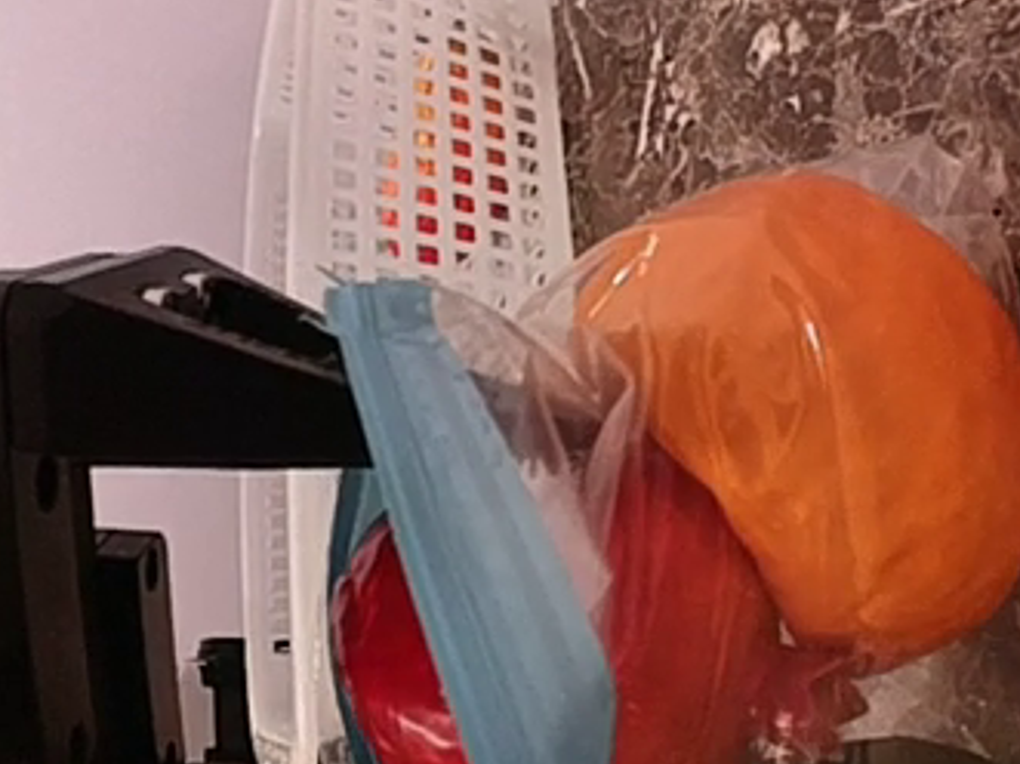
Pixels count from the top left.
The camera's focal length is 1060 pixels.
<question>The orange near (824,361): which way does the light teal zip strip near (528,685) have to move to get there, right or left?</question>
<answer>right</answer>
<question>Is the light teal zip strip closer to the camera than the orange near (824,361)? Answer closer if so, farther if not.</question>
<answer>closer</answer>
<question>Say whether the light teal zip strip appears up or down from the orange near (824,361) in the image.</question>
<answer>down</answer>
